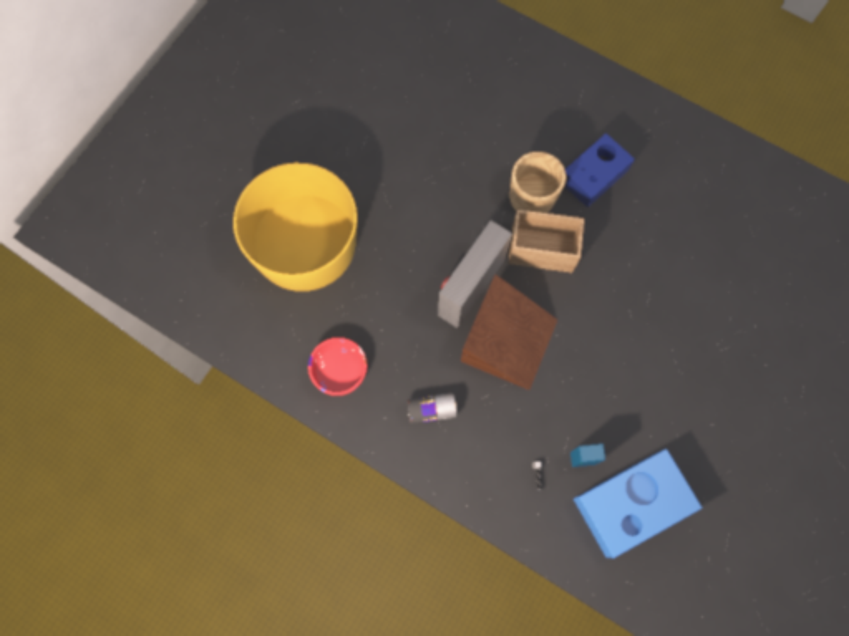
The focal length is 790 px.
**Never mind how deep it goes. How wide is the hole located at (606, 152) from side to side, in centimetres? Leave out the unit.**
2.3

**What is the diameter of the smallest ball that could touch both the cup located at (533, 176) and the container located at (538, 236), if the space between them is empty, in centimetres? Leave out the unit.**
1.2

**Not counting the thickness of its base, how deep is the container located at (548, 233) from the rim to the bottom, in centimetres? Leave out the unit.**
4.5

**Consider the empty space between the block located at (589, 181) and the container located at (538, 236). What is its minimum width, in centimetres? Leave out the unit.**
3.8

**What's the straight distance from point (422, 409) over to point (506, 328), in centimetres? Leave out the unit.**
12.6

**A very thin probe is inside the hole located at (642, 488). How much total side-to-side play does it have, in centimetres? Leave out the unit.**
3.3

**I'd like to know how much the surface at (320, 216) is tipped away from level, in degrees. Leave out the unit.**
0

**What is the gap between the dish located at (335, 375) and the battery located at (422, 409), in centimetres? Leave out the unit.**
5.2

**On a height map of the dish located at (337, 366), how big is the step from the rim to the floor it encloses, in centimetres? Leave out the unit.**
1.8

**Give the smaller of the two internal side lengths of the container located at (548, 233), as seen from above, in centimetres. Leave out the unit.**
4.1

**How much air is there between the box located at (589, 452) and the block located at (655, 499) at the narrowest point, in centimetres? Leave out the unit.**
2.0

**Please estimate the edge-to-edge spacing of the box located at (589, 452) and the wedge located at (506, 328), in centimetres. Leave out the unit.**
7.9

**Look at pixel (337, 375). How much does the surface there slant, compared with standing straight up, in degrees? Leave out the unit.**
90

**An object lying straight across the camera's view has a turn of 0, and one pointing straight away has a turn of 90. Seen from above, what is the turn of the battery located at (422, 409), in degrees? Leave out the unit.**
9

